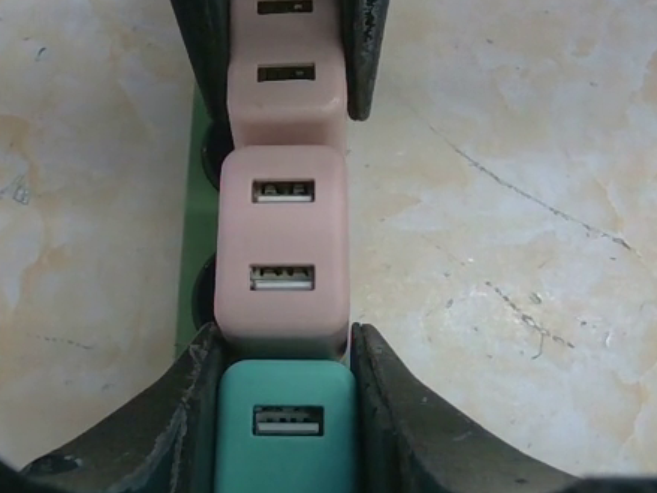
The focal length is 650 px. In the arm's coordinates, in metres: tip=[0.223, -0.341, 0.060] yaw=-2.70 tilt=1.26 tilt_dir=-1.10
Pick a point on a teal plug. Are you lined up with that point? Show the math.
Teal plug: pixel (286, 462)
Going straight down, the gripper lands at: (290, 343)
Error right in the image ≈ 0.002 m
Error up in the image ≈ -0.029 m
Image right, in the arm's axes = (cos(yaw), sin(yaw)) = (cos(-2.70), sin(-2.70)) = (-0.904, -0.427)
Image up, in the arm's axes = (-sin(yaw), cos(yaw)) = (0.427, -0.904)
Move = error right · image right + error up · image up = 0.002 · (-0.904, -0.427) + (-0.029) · (0.427, -0.904) = (-0.014, 0.025) m
Target = tip + move = (0.223, -0.341) + (-0.014, 0.025) = (0.209, -0.316) m
Length of the move = √((-0.014)² + 0.025²) = 0.029 m
Lined up (within 0.02 m)? 0.029 ≥ 0.02, so no
